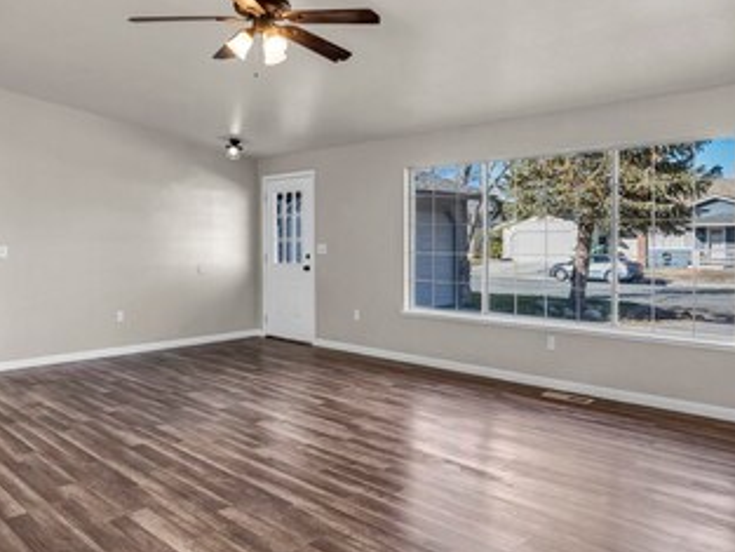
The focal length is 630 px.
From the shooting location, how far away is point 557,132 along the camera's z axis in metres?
5.37

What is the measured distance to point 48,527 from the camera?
2.93m

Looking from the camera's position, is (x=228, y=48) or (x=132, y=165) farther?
(x=132, y=165)

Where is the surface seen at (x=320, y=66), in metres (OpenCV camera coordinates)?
(-0.35, -1.58, 4.68)

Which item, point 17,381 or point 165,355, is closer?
point 17,381

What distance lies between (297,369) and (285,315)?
1.86 m

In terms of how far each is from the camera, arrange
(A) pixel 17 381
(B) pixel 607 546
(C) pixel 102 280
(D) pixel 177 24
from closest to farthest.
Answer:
(B) pixel 607 546 → (D) pixel 177 24 → (A) pixel 17 381 → (C) pixel 102 280

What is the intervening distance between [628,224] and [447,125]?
6.38ft

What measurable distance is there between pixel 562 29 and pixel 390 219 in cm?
334

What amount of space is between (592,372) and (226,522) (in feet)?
11.1

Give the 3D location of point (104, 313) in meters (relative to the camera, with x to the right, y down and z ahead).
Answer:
(-2.85, 0.39, 6.88)

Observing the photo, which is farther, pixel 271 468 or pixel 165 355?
pixel 165 355

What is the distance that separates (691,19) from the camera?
11.3 feet

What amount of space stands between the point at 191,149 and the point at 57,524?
538 cm

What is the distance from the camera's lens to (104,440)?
4148 mm

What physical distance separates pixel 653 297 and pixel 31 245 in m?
5.79

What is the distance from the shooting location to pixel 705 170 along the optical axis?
4648mm

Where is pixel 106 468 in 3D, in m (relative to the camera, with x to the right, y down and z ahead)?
(-1.49, 1.09, 3.66)

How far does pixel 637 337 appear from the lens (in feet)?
16.3

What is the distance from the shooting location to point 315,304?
7.67 meters

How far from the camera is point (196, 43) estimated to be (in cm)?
444

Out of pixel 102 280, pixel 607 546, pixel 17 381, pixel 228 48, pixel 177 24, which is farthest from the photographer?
pixel 102 280

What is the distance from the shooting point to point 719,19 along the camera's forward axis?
11.2ft
